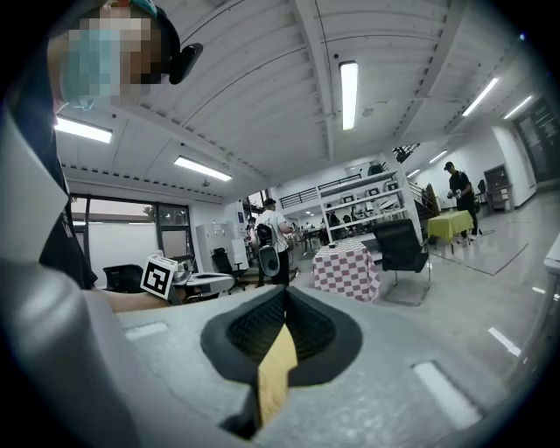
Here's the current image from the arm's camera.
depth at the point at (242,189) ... 4.23 m.
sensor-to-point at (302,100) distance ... 1.58 m.
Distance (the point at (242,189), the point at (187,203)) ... 1.80 m.
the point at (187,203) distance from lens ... 3.54 m.
